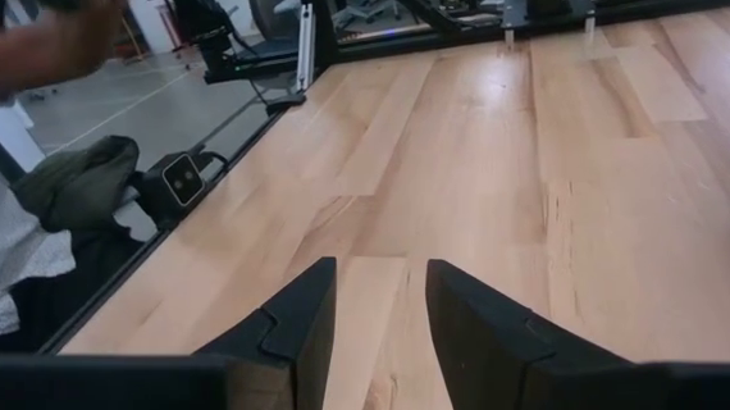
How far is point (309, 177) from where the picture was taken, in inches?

17.0 inches

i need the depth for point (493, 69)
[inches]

21.8 inches

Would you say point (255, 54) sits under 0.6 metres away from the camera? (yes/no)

no

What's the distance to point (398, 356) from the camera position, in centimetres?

24.5 centimetres

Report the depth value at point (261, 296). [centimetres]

30.7 centimetres

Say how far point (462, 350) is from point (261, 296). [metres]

0.248 metres

